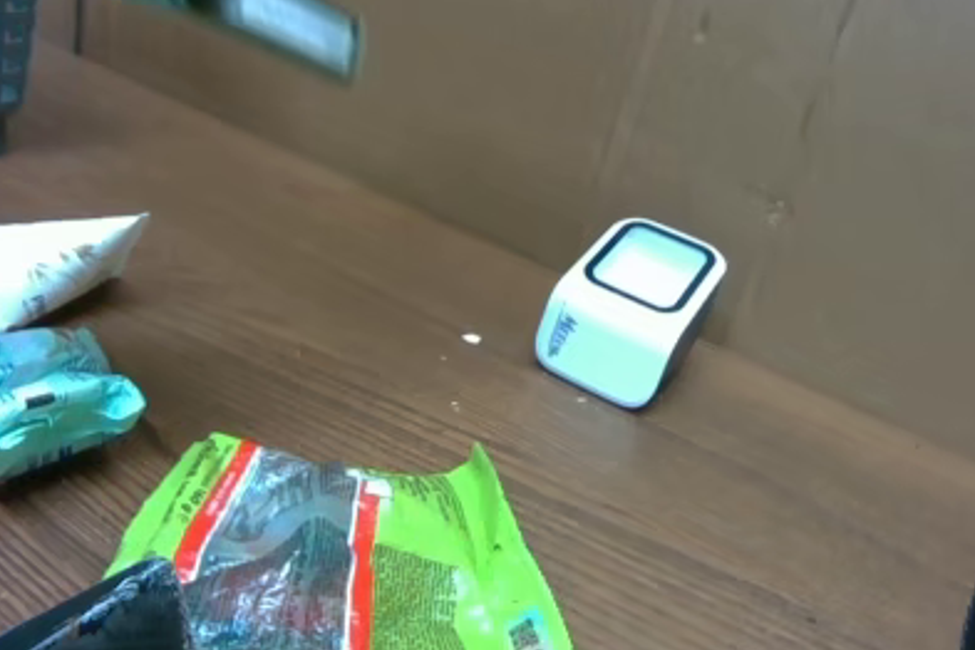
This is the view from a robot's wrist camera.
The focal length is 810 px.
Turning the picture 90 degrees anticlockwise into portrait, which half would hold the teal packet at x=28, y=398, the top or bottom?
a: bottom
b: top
a
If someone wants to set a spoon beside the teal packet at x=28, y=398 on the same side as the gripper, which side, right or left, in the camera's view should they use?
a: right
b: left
a
